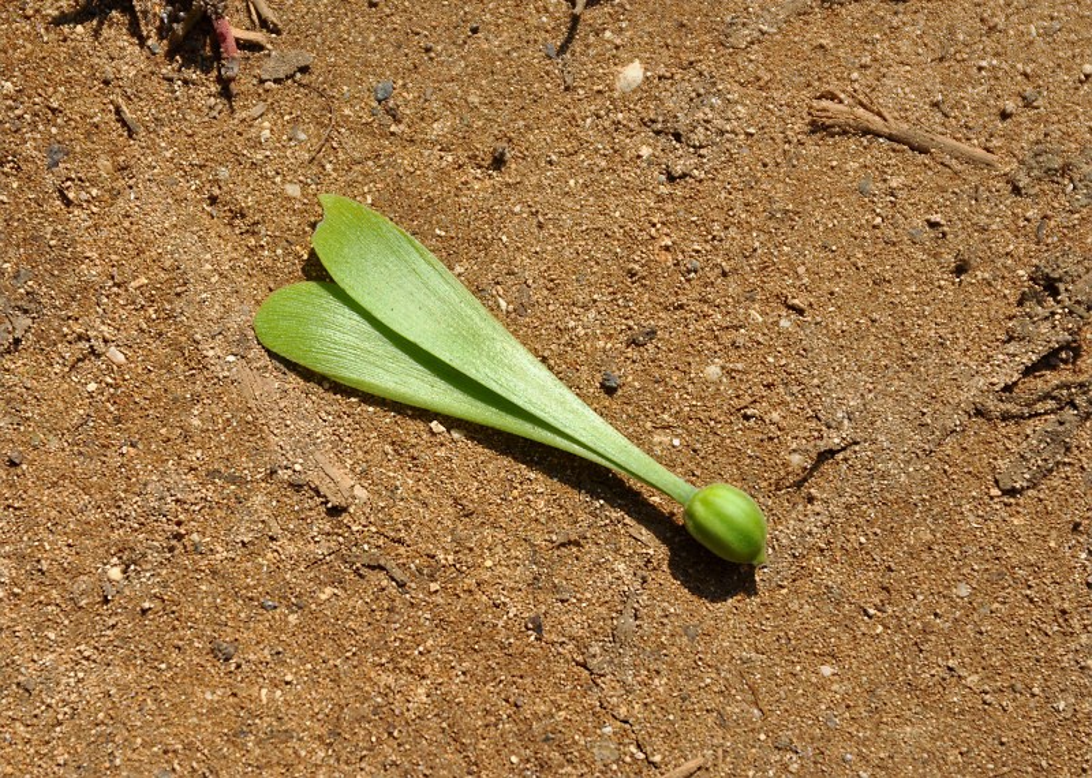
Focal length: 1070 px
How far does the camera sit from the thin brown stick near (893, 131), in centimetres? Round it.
roughly 18 centimetres
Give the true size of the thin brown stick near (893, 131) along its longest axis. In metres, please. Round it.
roughly 0.03 metres
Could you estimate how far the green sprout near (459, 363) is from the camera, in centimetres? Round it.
roughly 18 centimetres
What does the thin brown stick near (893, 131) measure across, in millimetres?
roughly 3 millimetres
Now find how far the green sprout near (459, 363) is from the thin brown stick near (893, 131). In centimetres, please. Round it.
roughly 8 centimetres
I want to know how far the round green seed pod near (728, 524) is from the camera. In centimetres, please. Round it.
roughly 17 centimetres
